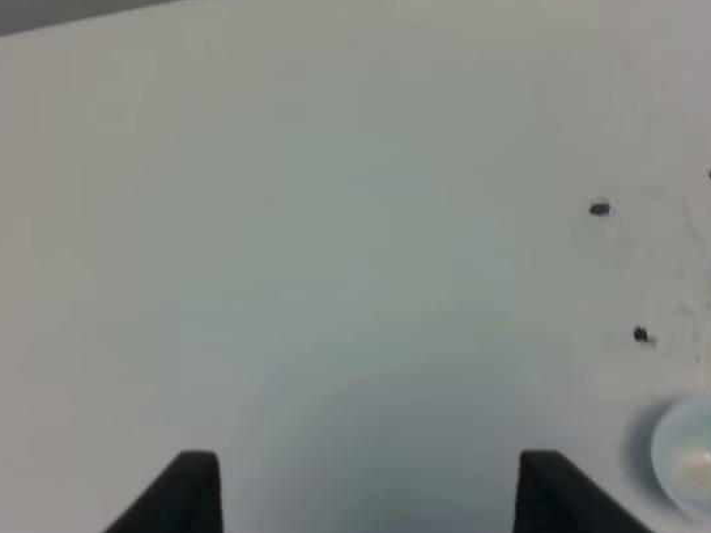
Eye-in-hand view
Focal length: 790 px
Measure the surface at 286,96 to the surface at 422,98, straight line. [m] 0.08
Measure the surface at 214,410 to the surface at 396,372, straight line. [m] 0.09
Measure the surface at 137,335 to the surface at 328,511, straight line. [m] 0.13
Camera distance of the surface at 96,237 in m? 0.43
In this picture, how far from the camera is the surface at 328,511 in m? 0.35
